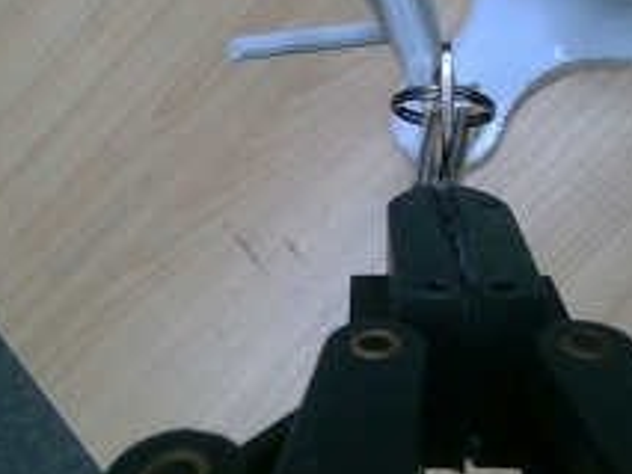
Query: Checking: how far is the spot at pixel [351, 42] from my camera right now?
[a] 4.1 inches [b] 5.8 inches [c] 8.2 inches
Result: c
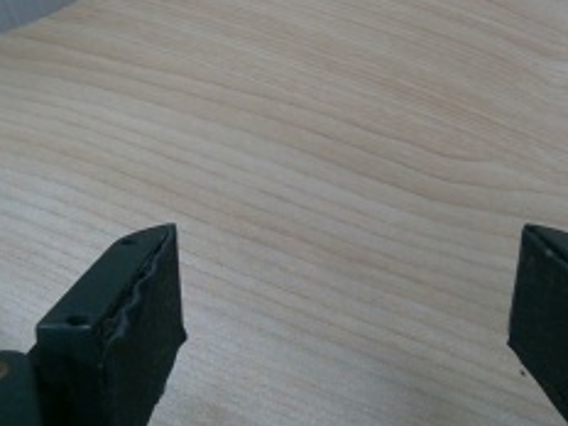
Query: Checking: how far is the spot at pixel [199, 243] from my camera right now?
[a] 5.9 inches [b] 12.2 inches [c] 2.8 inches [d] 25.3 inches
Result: a
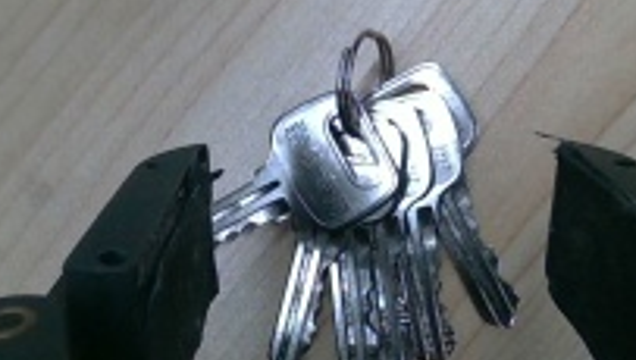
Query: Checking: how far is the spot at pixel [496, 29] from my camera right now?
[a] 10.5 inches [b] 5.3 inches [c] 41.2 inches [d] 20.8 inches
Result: b
